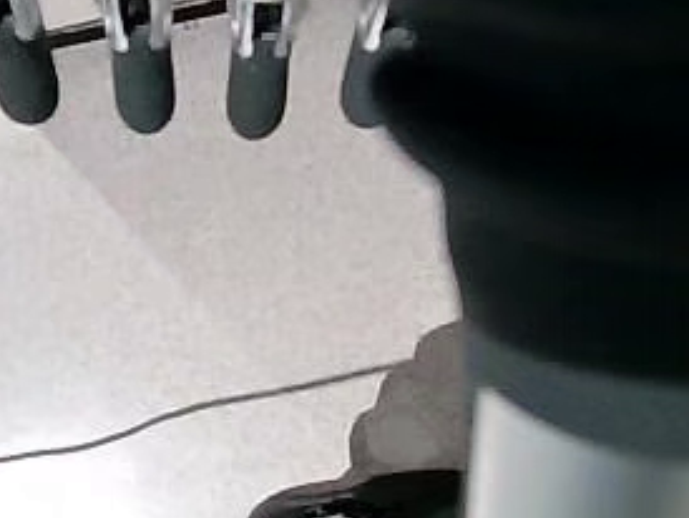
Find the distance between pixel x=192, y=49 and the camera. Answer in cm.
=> 66.8 cm
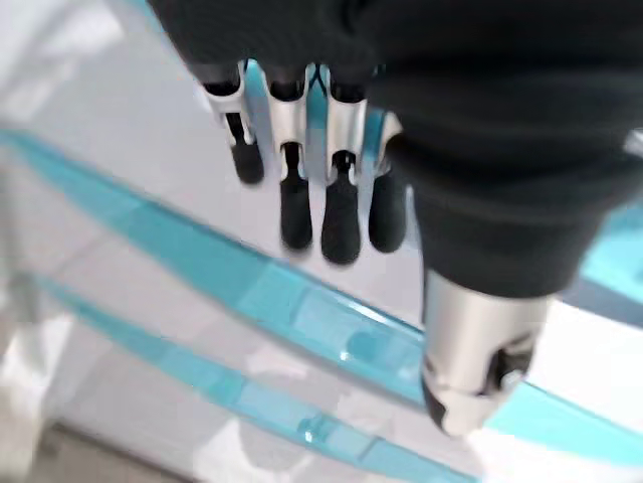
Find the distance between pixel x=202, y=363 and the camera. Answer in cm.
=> 21.1 cm
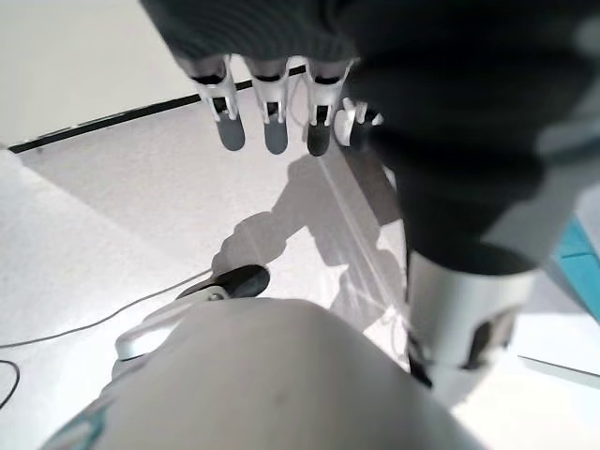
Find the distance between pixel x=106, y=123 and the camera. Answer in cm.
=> 60.2 cm
